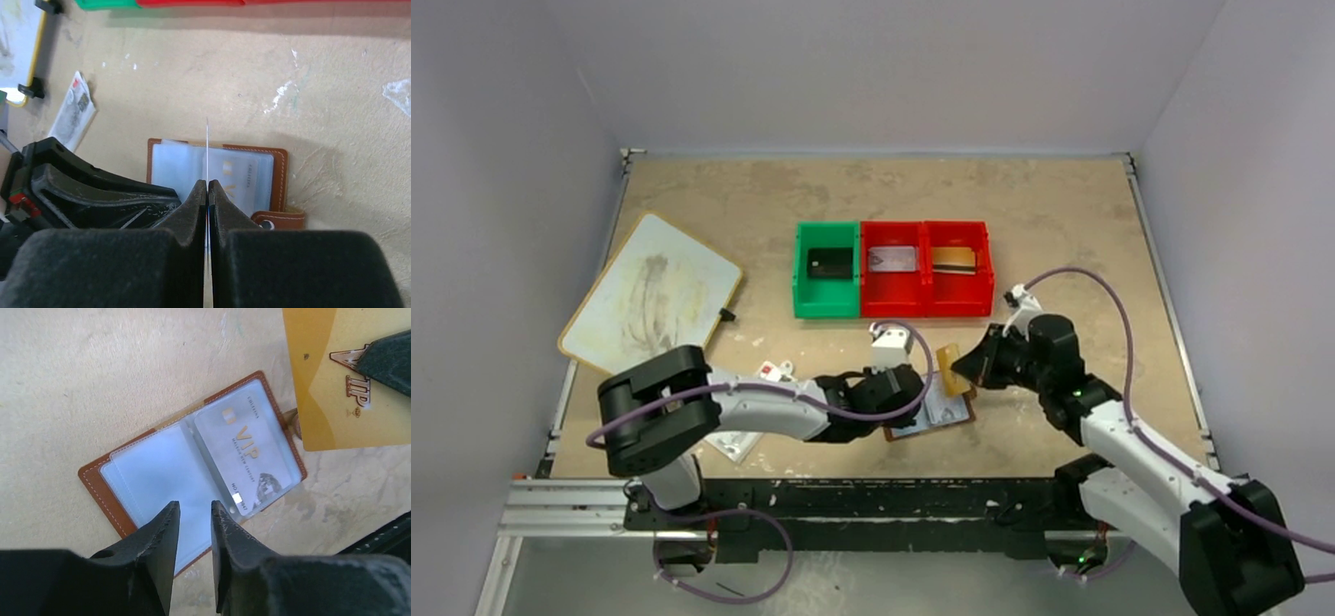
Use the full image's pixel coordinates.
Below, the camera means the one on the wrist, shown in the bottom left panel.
Question: Report the distance the gold plastic card at (340, 379) lies ahead of the fingertips along the gripper's heading. Give it in inches.
Answer: 1.0 inches

Question: Say whether the open brown leather card holder at (148, 475) is less than 3 inches from the pincer tips.
Answer: yes

Question: The gold plastic card at (340, 379) is on the left or the right of the end effector?
Answer: right

